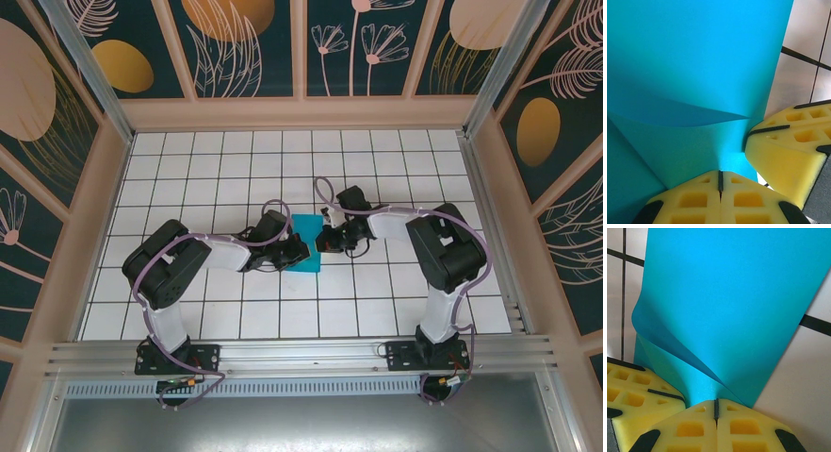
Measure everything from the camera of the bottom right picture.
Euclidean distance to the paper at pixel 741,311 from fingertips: 5.1 centimetres
